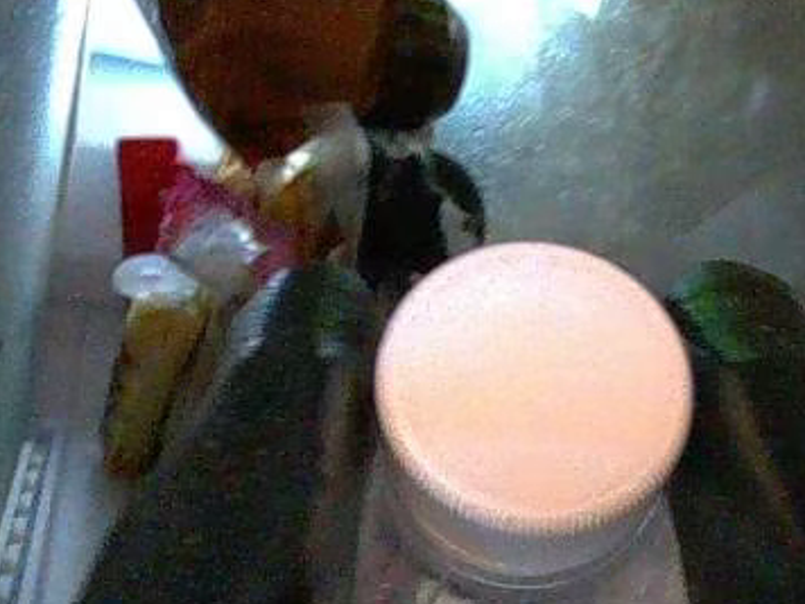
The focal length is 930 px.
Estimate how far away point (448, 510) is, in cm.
7.8
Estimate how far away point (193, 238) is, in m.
0.41
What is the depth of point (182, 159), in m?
0.47
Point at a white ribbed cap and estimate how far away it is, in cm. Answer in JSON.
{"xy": [534, 392], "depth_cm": 8.1}
